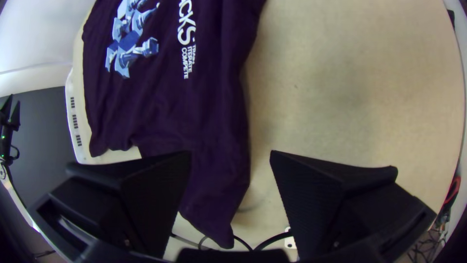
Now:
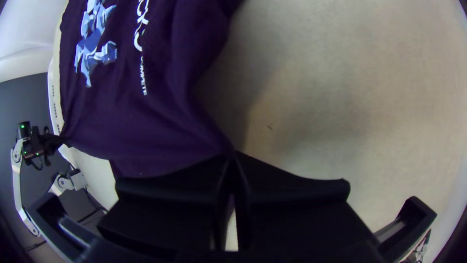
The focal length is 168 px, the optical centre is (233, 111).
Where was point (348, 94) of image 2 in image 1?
[347, 57]
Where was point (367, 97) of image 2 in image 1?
[362, 58]
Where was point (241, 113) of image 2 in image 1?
[273, 79]
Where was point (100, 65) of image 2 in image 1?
[141, 58]
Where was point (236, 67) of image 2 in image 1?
[267, 46]
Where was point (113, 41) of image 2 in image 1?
[155, 37]
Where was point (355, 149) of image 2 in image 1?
[362, 98]
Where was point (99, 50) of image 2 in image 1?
[140, 46]
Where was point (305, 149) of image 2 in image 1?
[324, 101]
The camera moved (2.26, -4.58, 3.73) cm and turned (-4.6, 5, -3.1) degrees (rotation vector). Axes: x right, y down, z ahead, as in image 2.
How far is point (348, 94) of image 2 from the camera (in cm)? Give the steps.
In image 1: (347, 57)
Lens distortion: too large to triangulate
Depth ≈ 9.7 cm
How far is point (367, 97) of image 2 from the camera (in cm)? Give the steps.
In image 1: (362, 58)
Lens distortion: too large to triangulate
Depth ≈ 9.1 cm
